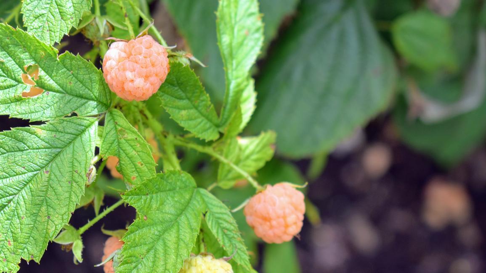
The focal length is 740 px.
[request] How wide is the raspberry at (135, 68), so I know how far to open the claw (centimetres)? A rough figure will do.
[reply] 2 cm.
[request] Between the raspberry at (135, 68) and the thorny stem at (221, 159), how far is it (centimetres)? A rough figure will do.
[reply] 5 cm.
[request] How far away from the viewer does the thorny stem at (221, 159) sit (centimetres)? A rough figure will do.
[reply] 23 cm.
